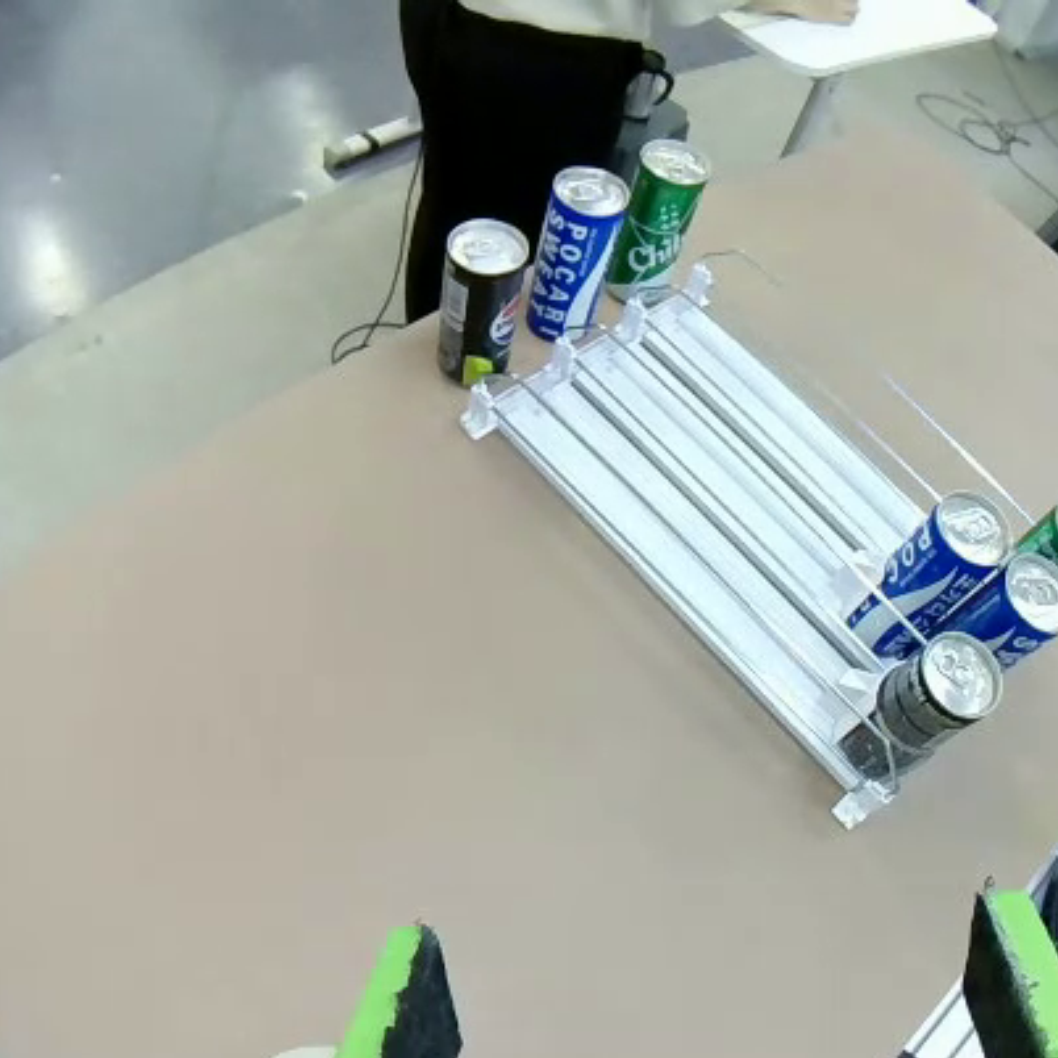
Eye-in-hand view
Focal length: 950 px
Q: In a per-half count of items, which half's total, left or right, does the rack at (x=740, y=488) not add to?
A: left
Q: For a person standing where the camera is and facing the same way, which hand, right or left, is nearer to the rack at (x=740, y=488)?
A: right
